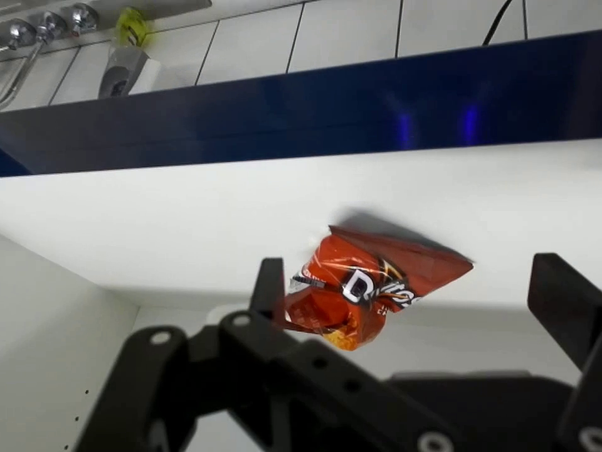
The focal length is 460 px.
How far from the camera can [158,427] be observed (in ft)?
0.279

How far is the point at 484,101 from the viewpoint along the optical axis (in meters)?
0.240

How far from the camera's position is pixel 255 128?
0.293 metres

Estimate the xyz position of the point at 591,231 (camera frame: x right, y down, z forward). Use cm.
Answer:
(18.3, 0.4, 28.2)

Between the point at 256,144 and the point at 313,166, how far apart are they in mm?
40

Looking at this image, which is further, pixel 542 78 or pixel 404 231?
pixel 404 231

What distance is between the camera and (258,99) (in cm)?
30.3

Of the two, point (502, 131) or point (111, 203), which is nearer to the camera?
point (502, 131)

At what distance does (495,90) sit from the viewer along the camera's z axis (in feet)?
0.788

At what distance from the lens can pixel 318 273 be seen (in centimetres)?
34.6

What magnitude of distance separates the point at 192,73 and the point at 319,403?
955mm

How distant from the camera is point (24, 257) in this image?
1.596 ft

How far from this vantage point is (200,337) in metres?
0.120

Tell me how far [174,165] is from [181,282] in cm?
22.5

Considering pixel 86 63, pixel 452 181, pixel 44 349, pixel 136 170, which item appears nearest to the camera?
pixel 452 181

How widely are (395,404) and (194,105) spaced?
28.7 cm

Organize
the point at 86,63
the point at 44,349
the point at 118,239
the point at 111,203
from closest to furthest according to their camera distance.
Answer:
the point at 111,203 → the point at 118,239 → the point at 44,349 → the point at 86,63

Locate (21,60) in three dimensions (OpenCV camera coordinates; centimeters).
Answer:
(-71.5, -42.4, 121.4)

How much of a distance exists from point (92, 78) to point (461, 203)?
1.019 m

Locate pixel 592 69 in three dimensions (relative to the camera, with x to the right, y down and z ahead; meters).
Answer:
(0.146, -0.078, 0.225)

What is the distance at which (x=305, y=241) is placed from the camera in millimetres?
362

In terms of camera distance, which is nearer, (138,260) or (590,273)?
(590,273)

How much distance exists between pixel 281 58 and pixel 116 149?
1.996 ft
